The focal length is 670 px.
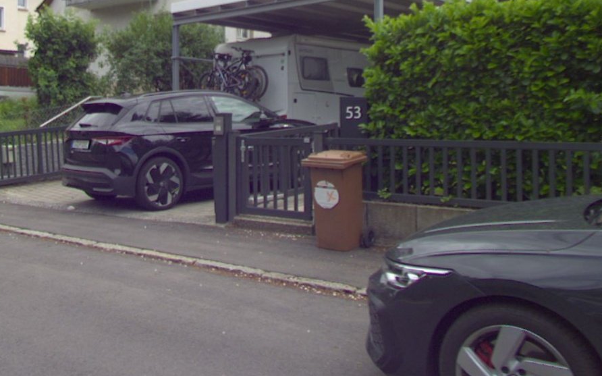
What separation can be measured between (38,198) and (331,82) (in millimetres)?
6943

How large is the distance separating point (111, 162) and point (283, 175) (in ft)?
7.40

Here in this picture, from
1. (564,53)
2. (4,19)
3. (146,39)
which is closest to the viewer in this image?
(564,53)

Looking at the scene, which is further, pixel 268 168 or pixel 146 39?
pixel 146 39

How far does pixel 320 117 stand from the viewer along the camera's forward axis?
14.5 m

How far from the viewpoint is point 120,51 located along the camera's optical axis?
17307 millimetres

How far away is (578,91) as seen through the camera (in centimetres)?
641

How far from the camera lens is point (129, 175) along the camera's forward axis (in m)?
8.63

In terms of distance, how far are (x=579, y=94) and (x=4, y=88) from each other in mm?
23409

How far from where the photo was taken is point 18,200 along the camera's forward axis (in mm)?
10175

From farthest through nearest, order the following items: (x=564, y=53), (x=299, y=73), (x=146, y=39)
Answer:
1. (x=146, y=39)
2. (x=299, y=73)
3. (x=564, y=53)

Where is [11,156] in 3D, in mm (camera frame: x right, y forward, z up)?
(-5044, 11168, 473)

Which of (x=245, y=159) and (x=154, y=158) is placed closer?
(x=245, y=159)

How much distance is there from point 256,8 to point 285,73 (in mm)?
1506

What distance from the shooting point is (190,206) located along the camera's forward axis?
9592mm

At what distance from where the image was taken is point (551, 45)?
6.52 m

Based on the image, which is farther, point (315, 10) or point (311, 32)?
point (311, 32)

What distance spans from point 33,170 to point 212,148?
5281mm

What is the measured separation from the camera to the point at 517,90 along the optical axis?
663cm

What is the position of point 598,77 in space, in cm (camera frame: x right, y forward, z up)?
(258, 656, 98)

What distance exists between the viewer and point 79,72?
15441 millimetres

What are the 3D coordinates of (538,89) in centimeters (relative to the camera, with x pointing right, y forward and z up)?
(206, 652, 87)

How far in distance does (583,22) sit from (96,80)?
481 inches
